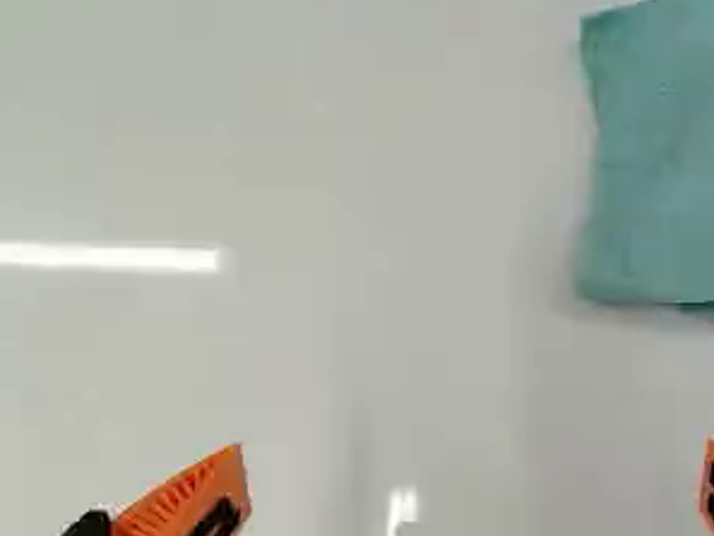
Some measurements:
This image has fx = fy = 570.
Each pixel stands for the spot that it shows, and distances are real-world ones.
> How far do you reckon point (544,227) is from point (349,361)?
Straight line: 5.3 inches.
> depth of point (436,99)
I'd estimate 14.6 inches.
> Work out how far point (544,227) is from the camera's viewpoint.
Maybe 12.7 inches.
